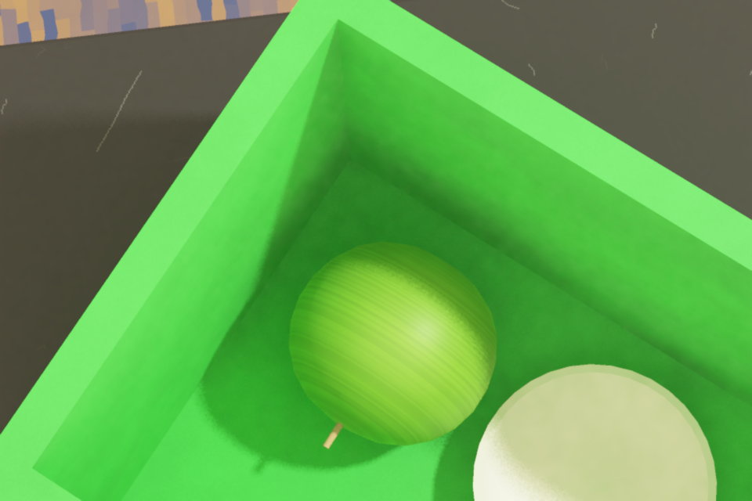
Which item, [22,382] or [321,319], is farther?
[22,382]

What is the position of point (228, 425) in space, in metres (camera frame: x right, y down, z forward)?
(-0.056, 0.067, 0.859)

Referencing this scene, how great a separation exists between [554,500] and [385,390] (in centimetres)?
9.6

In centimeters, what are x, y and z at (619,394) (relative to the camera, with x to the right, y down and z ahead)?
(9.2, 5.4, 84.7)

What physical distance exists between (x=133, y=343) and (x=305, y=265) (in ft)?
0.540

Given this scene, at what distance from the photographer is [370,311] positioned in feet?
2.599

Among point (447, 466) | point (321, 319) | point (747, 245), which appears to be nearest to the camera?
point (747, 245)

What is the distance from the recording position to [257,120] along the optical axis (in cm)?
71.3

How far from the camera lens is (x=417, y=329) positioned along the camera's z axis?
0.790m

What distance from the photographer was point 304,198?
0.843 metres

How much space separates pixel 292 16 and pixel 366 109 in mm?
88

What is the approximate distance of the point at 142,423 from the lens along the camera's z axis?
0.805 metres

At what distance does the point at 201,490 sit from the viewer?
0.854m

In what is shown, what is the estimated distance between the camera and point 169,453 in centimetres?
85.7

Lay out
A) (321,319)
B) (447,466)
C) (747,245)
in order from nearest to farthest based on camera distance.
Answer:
(747,245), (321,319), (447,466)

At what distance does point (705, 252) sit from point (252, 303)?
0.219 meters

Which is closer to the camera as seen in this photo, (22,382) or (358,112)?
(358,112)

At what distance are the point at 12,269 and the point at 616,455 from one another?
0.804ft

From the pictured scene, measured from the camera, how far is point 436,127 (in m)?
0.767

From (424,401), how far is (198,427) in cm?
10.7

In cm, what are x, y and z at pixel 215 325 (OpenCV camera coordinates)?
(-5.9, 2.7, 82.6)

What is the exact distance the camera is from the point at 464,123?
0.742 m

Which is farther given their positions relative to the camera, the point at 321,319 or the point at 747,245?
the point at 321,319
